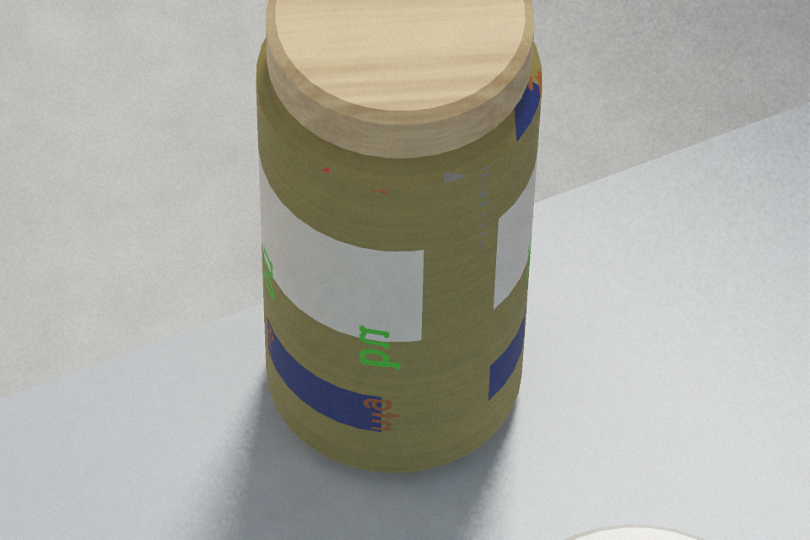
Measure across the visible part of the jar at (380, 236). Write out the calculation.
Real span ≈ 5.9 cm
Endpoints: (261, 236), (531, 236)
Span in pixels = 531 − 261 = 270 px
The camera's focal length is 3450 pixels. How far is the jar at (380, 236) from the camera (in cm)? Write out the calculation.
Distance = focal length × real span / span in pixels = 3450 × 5.9 / 270 = 75.4 cm
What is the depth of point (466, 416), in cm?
78.7
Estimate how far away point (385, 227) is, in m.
0.722
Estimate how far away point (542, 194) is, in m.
0.855
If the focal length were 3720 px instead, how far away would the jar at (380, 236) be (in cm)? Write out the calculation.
Distance = focal length × real span / span in pixels = 3720 × 5.9 / 270 = 81.3 cm
